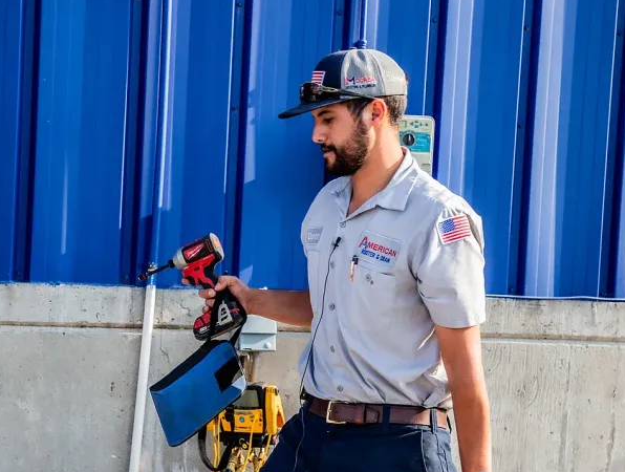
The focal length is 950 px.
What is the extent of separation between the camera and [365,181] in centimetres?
314

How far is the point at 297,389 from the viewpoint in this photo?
431 cm

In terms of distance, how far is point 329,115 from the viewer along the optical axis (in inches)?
123

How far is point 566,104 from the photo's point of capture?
4.59 m

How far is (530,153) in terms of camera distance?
179 inches

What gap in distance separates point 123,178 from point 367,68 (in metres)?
1.55

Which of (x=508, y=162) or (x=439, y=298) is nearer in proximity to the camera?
(x=439, y=298)

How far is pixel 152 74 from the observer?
4.23m

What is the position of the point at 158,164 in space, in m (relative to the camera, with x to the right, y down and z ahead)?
(-0.68, -0.32, 4.22)

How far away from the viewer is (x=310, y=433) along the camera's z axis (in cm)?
299

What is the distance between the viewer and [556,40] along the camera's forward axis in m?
4.57

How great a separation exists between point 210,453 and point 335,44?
6.36 ft

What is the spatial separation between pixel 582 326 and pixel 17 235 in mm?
2646

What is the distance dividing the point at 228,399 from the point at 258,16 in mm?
1860

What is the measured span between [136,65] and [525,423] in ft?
7.96

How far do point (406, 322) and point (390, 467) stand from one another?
43 centimetres

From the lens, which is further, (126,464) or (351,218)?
(126,464)

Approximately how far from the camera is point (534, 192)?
4550 mm

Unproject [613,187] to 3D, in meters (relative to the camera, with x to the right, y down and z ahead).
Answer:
(1.46, -0.24, 4.65)

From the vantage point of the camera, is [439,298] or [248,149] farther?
[248,149]

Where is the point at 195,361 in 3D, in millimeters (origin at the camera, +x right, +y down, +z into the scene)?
(-410, 440, 3331)
